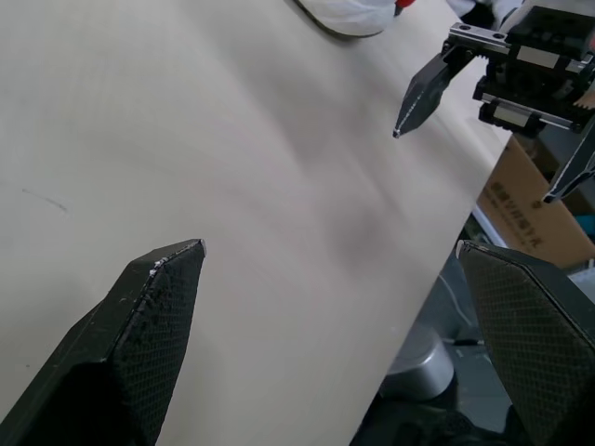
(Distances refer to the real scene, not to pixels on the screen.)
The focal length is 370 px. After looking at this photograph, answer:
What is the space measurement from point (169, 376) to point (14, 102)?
0.397 ft

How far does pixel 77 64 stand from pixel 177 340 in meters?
0.136

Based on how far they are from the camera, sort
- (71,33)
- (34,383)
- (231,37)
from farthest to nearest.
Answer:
1. (231,37)
2. (71,33)
3. (34,383)

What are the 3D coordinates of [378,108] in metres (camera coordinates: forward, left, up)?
(0.296, -0.064, 0.090)

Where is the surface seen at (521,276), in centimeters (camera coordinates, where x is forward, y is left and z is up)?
(7.3, -4.5, -1.2)

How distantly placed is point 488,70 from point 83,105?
0.211m

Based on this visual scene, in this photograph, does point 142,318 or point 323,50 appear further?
point 323,50

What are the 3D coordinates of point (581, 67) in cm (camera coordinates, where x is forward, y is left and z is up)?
(18.1, -14.1, 7.6)

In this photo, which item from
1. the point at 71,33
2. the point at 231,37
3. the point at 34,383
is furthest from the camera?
the point at 231,37

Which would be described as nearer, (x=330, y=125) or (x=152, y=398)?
(x=152, y=398)

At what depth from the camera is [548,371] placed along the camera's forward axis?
0.065 metres

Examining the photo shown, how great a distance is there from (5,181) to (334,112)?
191 mm

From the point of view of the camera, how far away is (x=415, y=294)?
0.217 meters

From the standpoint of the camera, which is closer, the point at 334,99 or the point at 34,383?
the point at 34,383

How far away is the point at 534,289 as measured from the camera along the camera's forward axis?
69 millimetres

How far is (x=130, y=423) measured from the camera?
60 millimetres

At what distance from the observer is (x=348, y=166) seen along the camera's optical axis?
0.769 feet

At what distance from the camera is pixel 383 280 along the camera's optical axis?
20.6cm

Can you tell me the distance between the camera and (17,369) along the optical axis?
99 millimetres

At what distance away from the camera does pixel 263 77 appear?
8.84 inches

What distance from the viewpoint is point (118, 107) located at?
0.510 ft

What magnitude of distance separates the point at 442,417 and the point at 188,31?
0.340 meters

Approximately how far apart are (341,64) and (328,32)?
3.5 centimetres
